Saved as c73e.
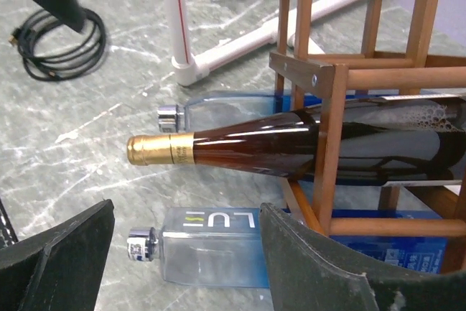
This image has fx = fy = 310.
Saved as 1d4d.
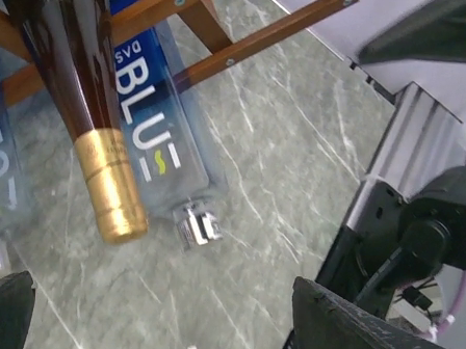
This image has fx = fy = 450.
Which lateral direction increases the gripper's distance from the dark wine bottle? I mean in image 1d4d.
right

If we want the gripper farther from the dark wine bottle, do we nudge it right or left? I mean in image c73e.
left

